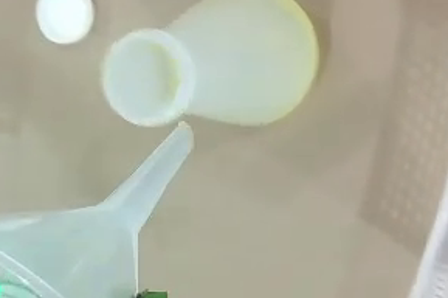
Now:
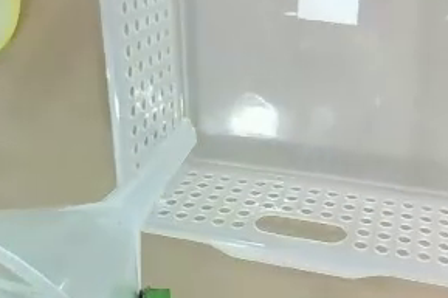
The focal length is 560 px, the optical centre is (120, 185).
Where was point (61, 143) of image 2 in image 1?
[303, 227]
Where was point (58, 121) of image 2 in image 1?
[308, 205]
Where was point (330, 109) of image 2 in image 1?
out of view
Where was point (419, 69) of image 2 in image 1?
out of view
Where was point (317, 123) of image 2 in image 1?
out of view
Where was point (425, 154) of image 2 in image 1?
out of view
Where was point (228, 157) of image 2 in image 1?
out of view
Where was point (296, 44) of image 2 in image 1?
out of view
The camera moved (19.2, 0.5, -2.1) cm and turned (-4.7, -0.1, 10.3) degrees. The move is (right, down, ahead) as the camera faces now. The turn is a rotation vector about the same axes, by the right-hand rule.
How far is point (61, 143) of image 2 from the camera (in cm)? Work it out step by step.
Match in image 1: (303, 227)
Lens distortion: too large to triangulate
Depth by eye ≈ 44.3 cm
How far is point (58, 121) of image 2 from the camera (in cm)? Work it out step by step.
Match in image 1: (308, 205)
Lens distortion: too large to triangulate
Depth by eye ≈ 43.6 cm
